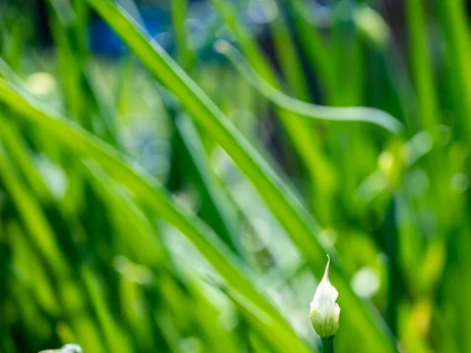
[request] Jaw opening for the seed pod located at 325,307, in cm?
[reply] 1.3 cm.
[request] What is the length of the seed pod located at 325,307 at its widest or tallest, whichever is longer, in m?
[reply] 0.035 m.
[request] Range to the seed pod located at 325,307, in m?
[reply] 0.417 m.
